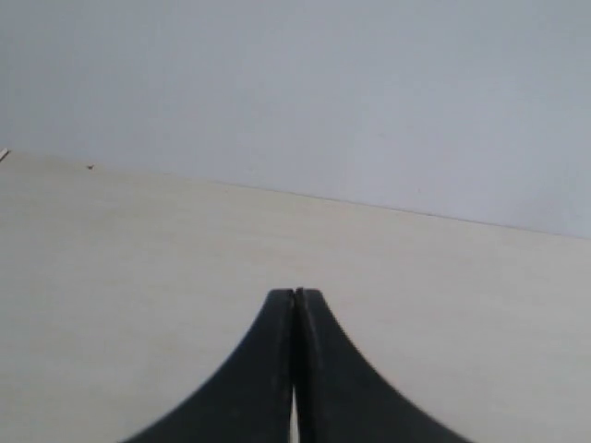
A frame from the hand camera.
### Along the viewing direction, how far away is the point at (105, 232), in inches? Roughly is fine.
The estimated depth of the point at (105, 232) from the camera is 22 inches.

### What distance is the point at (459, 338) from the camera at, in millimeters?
Measured from the camera, the point at (459, 338) is 525 millimeters away.

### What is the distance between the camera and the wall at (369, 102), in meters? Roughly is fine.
From the viewpoint of this photo, the wall at (369, 102) is 0.58 meters away.

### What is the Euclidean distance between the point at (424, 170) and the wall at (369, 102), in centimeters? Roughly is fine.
The real-world distance between the point at (424, 170) and the wall at (369, 102) is approximately 14 centimeters.

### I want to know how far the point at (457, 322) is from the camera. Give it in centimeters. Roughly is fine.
From where the picture was taken, the point at (457, 322) is about 54 centimeters away.

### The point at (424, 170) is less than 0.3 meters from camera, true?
No

